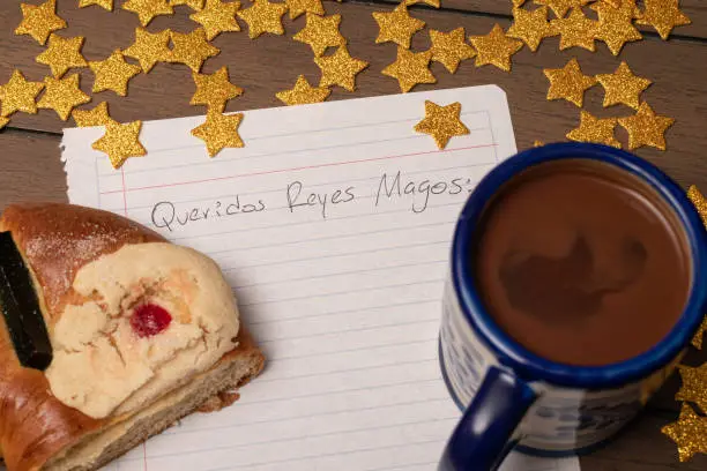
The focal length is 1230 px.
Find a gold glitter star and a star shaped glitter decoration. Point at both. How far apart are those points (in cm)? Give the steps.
Gold glitter star: pixel (62, 95), depth ≈ 56.3 cm
Star shaped glitter decoration: pixel (321, 32), depth ≈ 57.5 cm
Offset in the image plane ≈ 12.2 cm
Depth offset = 57.5 - 56.3 = 1.2 cm
Distance = sqrt(offset in the image plane^2 + depth offset^2) = sqrt(12.2^2 + 1.2^2) = 12.3 cm
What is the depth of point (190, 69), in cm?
57.0
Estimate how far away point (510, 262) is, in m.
0.439
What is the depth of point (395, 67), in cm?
56.9
